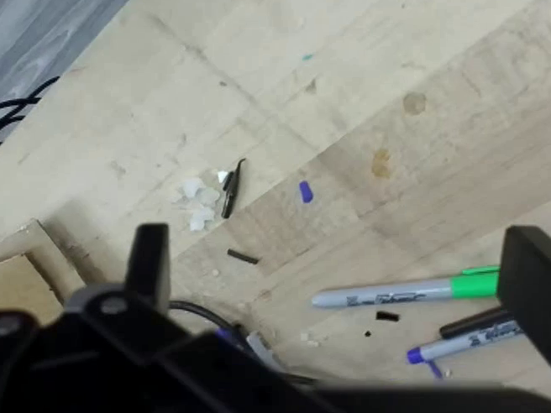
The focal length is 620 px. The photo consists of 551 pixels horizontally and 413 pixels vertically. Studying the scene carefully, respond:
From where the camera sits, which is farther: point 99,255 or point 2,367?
point 99,255

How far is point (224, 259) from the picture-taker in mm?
411

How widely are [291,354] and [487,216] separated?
0.167 metres

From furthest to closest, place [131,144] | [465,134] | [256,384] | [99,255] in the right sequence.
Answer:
[99,255] > [131,144] > [465,134] > [256,384]

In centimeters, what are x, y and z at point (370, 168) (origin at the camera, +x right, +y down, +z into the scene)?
(5.3, -2.2, 35.4)

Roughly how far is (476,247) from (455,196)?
34mm

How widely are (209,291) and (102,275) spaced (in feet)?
0.275

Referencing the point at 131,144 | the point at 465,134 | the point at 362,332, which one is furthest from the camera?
the point at 362,332

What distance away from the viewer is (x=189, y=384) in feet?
0.286

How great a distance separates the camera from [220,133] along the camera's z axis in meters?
0.366

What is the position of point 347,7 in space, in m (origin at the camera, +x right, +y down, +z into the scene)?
(0.036, -0.101, 0.315)

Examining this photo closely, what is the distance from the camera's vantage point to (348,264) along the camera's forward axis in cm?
38.8

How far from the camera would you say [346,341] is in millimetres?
418

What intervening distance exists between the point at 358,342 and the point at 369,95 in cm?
17.0

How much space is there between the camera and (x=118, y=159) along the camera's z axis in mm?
394

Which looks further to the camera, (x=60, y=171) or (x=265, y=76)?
(x=60, y=171)

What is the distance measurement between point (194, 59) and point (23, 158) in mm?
151

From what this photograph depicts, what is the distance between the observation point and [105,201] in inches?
16.23

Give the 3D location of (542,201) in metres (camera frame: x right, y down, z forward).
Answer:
(0.140, -0.003, 0.339)

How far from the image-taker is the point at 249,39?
33.4 cm

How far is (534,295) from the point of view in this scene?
0.491ft

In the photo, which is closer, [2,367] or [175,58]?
[2,367]

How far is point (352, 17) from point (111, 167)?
0.600 feet
